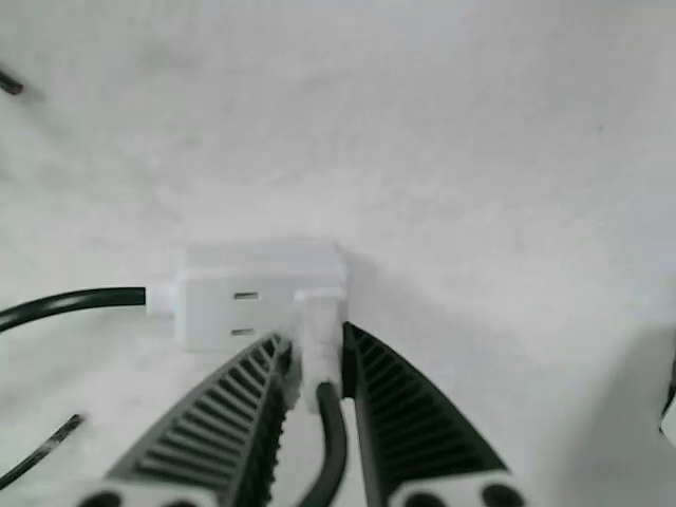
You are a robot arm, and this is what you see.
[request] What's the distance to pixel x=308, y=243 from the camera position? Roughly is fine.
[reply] 16 cm
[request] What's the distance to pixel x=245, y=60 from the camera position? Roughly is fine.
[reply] 13 cm
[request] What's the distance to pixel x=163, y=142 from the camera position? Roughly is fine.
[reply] 14 cm
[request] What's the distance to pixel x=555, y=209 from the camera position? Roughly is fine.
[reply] 15 cm
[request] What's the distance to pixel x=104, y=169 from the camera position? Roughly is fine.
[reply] 14 cm
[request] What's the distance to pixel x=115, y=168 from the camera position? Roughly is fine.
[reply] 14 cm
